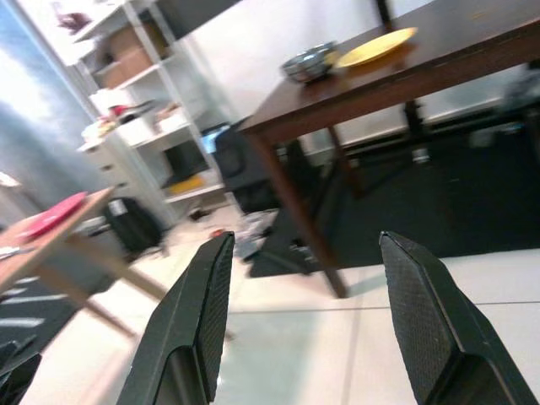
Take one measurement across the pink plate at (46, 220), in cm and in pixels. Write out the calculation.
True size: about 20.0 cm
Edge pixels: (22, 237), (86, 194)
Apparent size = sqrt((86 - 22)^2 + (237 - 194)^2) = 77 px
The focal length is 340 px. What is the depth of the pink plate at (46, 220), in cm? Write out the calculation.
Distance from the camera = focal length * true size / apparent size = 340 * 20.0 / 77 = 88.3 cm
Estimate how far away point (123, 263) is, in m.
0.938
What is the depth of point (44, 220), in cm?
94.2
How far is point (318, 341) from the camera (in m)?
0.975
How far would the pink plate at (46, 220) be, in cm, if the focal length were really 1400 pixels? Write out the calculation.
Distance from the camera = focal length * true size / apparent size = 1400 * 20.0 / 77 = 363.6 cm
